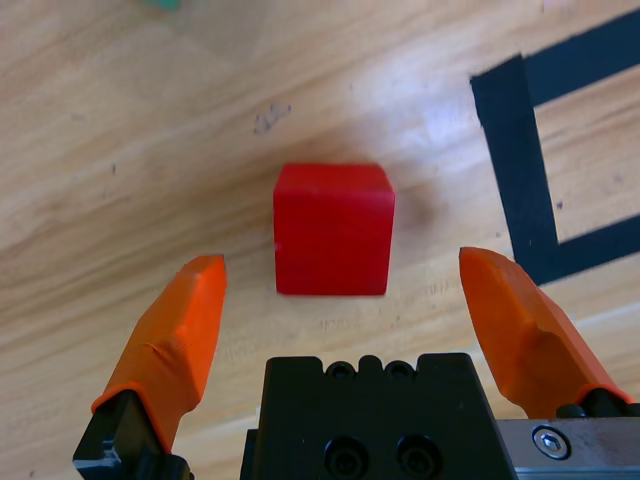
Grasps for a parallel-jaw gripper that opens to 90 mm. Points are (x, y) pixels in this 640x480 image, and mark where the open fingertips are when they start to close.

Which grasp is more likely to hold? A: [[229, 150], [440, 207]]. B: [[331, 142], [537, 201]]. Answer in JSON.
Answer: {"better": "A", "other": "slips"}

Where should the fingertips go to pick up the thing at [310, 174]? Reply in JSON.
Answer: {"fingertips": [[257, 214], [408, 216]]}

